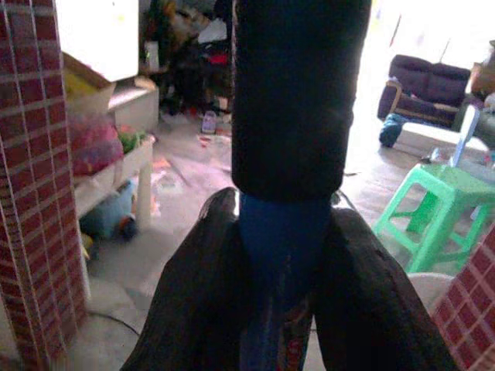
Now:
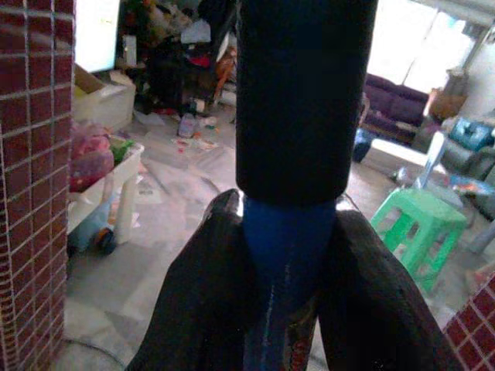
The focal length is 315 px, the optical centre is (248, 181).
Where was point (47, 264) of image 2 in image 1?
[58, 236]
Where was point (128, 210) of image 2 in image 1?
[146, 199]
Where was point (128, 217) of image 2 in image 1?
[146, 206]
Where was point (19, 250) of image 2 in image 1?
[27, 218]
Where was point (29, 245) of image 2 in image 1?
[37, 216]
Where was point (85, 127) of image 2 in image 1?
[93, 118]
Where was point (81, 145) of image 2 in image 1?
[88, 133]
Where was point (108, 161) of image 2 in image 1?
[116, 149]
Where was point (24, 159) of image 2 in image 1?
[20, 135]
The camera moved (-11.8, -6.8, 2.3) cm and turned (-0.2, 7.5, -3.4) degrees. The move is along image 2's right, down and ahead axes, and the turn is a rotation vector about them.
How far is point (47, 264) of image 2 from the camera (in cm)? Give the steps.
Match in image 1: (58, 236)
Lens distortion: small
Without the rotation = (58, 236) rotated by (0.2, -7.5, 3.4) degrees = (-7, 226)
Disparity in x = -7 - 47 = -54 px
Pixels from centre = -7 - 248 = -255 px
Depth = (focal length × move right - pixels from centre × move ahead) / disparity = (315 × (-11.8) - (-255) × 2.3) / (-54) = (-3717 - (-586.5)) / (-54) = -3130.5 / (-54) = 58.0 cm
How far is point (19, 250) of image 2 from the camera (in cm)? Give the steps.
Match in image 1: (27, 218)
Lens distortion: small
Without the rotation = (27, 218) rotated by (0.2, -7.5, 3.4) degrees = (-43, 205)
Disparity in x = -43 - 19 = -62 px
Pixels from centre = -43 - 248 = -291 px
Depth = (focal length × move right - pixels from centre × move ahead) / disparity = (315 × (-11.8) - (-291) × 2.3) / (-62) = (-3717 - (-669.3)) / (-62) = -3047.7 / (-62) = 49.2 cm
